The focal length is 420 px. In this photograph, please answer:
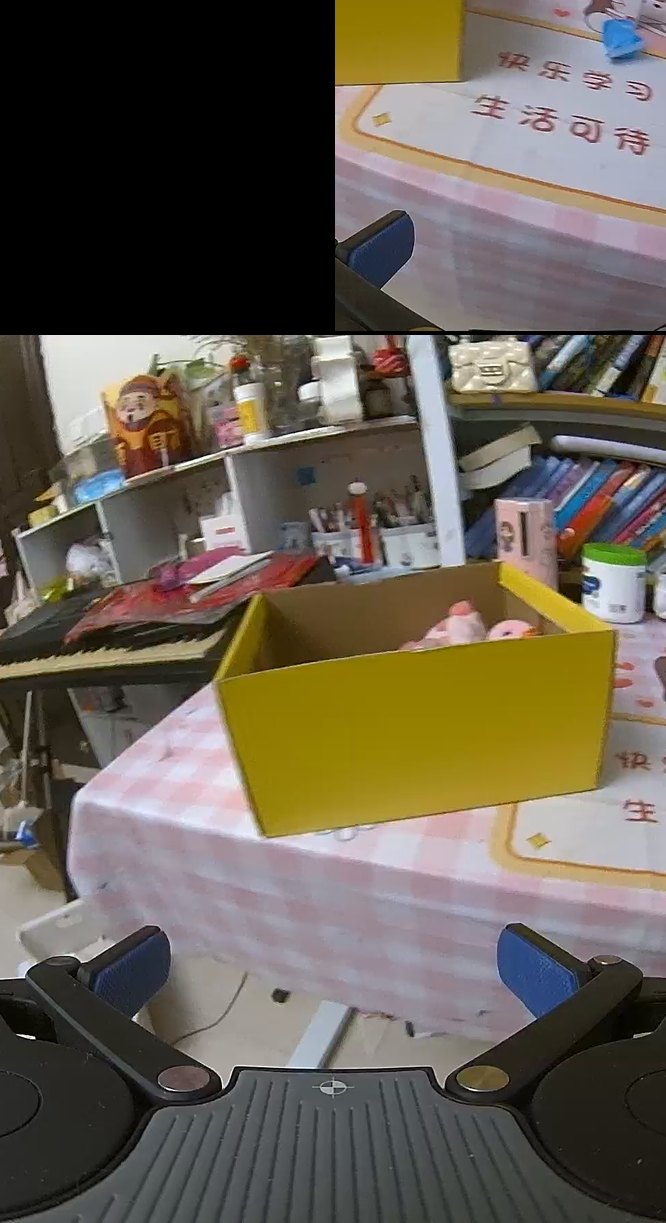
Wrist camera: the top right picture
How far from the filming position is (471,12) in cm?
41.6

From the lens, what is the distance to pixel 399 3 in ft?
0.910

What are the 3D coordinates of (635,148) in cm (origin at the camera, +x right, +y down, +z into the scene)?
(10.1, -1.2, 30.9)

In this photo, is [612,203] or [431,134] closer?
[612,203]

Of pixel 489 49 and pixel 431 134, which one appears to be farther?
pixel 489 49

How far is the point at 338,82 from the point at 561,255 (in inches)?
8.53

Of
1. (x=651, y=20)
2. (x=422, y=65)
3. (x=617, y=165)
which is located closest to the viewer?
(x=617, y=165)

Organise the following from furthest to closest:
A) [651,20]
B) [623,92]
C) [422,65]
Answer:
1. [651,20]
2. [623,92]
3. [422,65]

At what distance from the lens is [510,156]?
296 mm

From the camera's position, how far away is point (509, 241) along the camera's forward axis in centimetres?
27.8

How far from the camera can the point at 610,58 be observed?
1.258ft

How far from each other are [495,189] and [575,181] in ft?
0.179

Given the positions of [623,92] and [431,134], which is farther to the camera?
[623,92]

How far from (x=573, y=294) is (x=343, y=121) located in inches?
8.23

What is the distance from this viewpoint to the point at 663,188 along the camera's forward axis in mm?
286

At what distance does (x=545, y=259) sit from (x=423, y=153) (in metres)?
0.109

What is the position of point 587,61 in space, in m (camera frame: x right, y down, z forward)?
(0.080, -0.096, 0.378)

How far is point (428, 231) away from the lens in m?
0.302

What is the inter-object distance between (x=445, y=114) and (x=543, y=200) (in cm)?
10.2

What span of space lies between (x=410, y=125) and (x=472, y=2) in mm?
194

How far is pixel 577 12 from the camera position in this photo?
439 millimetres

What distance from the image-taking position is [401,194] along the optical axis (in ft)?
0.929

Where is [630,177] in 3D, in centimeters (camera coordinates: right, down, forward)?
(9.1, 1.0, 29.1)
